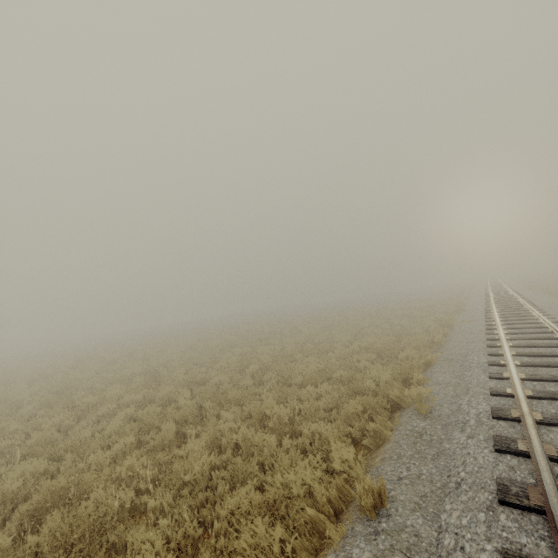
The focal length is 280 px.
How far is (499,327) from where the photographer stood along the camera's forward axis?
11.0 m

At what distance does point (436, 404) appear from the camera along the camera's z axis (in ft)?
19.7

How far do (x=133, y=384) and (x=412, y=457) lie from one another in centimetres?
1185

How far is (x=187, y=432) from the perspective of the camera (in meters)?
7.04

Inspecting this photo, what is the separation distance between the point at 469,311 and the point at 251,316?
33.7 m

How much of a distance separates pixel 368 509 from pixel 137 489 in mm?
4229

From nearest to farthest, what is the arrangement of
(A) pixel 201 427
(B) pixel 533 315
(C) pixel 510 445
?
(C) pixel 510 445 < (A) pixel 201 427 < (B) pixel 533 315

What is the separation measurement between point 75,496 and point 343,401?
598cm

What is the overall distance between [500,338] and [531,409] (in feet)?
19.3

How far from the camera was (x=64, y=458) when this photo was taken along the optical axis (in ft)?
20.7

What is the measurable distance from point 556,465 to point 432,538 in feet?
6.75

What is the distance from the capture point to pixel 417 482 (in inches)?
150

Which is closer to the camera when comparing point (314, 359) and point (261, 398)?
point (261, 398)

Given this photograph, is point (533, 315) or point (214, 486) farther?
point (533, 315)

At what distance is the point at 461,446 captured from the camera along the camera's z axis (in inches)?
171

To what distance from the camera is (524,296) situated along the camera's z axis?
2106cm

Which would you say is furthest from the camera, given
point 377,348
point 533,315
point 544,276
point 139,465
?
point 544,276

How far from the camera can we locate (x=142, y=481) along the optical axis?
17.1 ft

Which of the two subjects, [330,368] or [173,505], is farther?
[330,368]

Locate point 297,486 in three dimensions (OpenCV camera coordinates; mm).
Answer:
(282, 3124, 4191)

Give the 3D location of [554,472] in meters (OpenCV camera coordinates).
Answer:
(3.41, 2.40, 3.45)

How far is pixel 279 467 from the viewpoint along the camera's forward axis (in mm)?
4527
